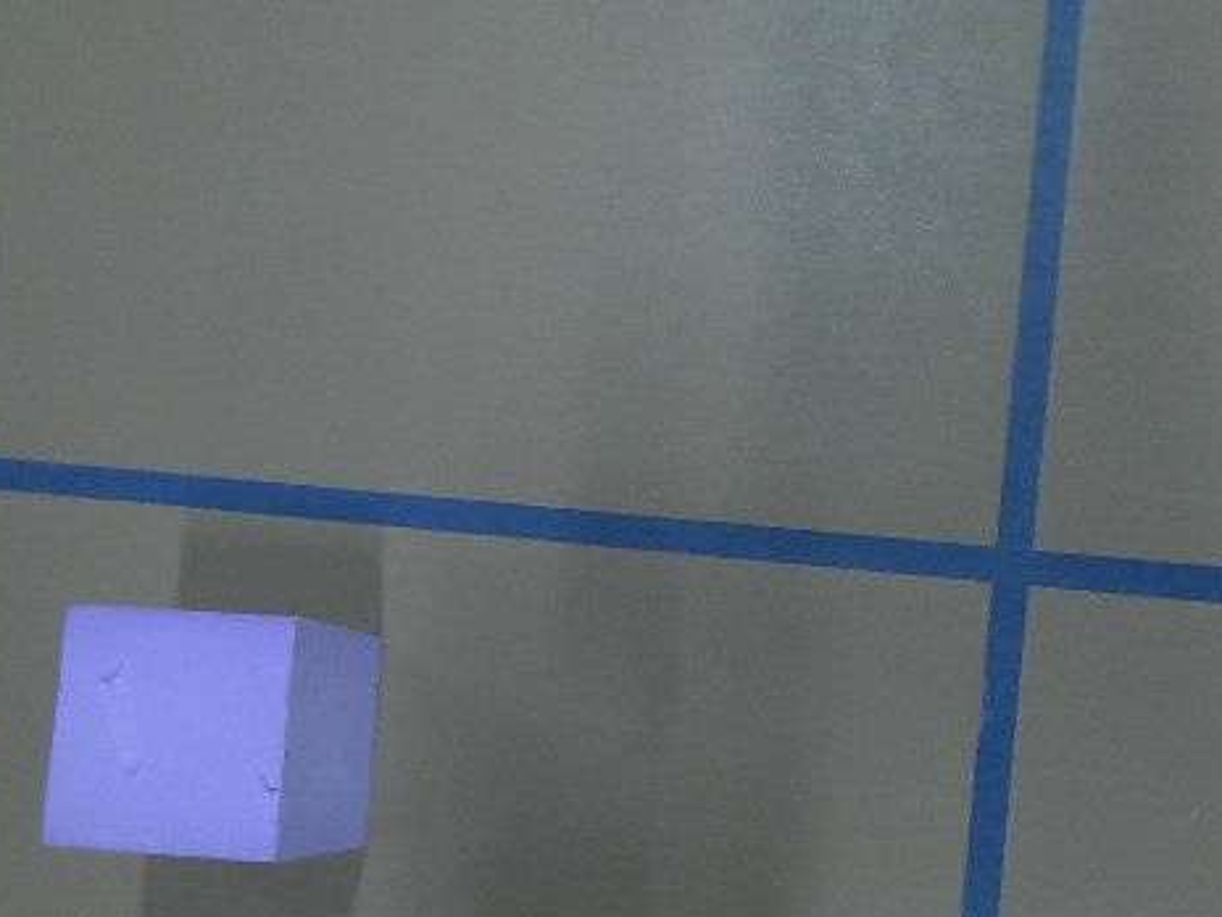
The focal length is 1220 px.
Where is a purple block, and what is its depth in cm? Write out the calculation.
Location: (212, 736)
Endpoints: (55, 723), (372, 747)
Span in the image = √((372 − 55)² + (747 − 723)²) = 318 px
Physical span ≈ 8.3 cm
Depth = focal length × physical span / span in the image = 1220 × 8.3 / 318 = 31.8 cm
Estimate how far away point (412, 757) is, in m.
0.358
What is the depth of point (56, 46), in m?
0.394
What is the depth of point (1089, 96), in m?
0.356
